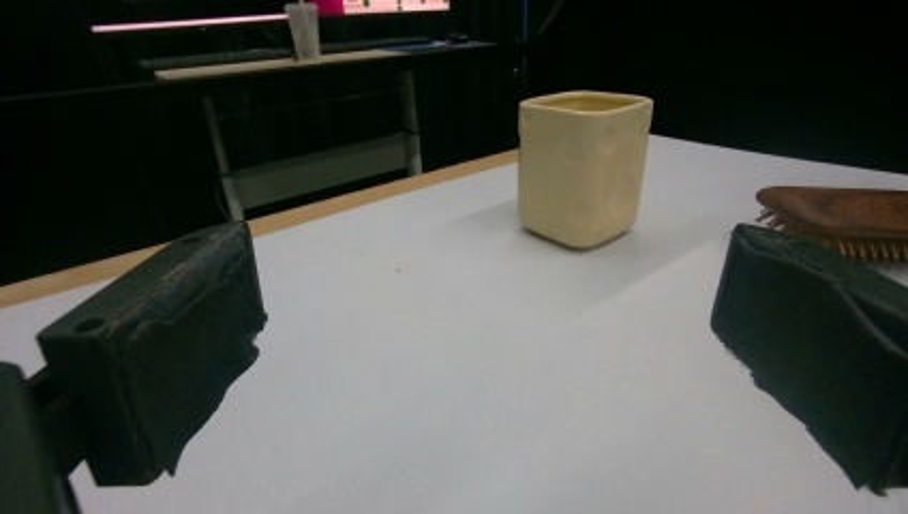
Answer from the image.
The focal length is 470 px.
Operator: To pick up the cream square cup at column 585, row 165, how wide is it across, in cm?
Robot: To grasp the cream square cup at column 585, row 165, the gripper must open about 10 cm.
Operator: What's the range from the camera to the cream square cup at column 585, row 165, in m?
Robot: Along the camera's viewing axis, the cream square cup at column 585, row 165 is 0.34 m out.
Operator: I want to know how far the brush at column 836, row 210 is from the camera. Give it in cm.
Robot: From the lens, the brush at column 836, row 210 is about 36 cm away.
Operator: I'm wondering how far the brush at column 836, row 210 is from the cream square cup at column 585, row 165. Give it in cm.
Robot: The distance of the cream square cup at column 585, row 165 from the brush at column 836, row 210 is about 20 cm.
